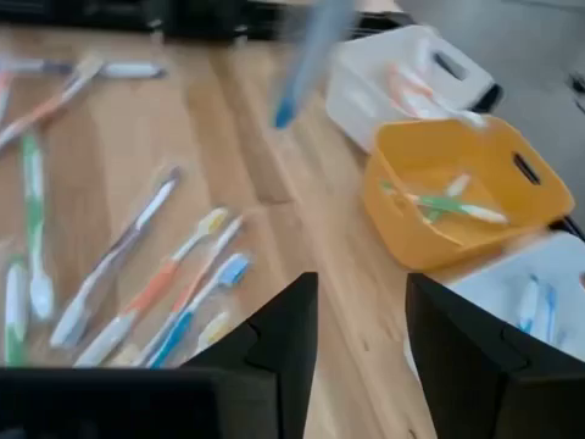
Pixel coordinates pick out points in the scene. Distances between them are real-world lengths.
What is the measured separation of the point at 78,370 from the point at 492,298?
408 millimetres

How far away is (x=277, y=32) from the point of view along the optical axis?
574mm

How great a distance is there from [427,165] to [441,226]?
0.276 ft

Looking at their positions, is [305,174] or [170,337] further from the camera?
[305,174]

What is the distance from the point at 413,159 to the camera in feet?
1.468

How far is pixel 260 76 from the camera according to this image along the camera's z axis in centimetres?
52.0

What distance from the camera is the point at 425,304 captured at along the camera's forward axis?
0.086 meters

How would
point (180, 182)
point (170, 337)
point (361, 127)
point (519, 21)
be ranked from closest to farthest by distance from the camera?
point (170, 337) → point (180, 182) → point (361, 127) → point (519, 21)

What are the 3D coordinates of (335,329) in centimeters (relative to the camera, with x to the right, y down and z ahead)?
(3.7, 9.3, 33.4)

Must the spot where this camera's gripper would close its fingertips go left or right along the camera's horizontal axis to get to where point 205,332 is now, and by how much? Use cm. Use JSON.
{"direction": "left", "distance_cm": 8.4}

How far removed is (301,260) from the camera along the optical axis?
36.8 centimetres

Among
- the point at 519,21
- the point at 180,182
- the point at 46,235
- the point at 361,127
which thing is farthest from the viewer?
the point at 519,21

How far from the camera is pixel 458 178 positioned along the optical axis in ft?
1.568

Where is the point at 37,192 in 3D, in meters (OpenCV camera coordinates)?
(-0.209, -0.023, 0.342)

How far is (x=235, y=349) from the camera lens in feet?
0.213

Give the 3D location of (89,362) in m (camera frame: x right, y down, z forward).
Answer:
(-0.134, 0.095, 0.274)

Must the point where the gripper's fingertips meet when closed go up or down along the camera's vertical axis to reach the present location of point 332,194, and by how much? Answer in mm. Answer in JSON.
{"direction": "up", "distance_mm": 46}

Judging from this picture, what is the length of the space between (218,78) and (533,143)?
234.1 cm

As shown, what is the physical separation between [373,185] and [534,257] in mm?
167

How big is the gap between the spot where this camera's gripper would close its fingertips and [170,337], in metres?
0.223

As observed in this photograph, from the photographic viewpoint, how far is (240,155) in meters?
0.429

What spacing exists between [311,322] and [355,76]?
0.395m

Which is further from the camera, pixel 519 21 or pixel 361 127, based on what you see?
pixel 519 21

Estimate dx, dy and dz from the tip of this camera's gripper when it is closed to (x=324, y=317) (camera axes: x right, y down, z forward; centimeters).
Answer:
(0.9, 6.5, 23.1)

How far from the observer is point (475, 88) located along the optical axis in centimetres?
50.7

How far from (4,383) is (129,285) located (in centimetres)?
30.0

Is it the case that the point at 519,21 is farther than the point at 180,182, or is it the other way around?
the point at 519,21
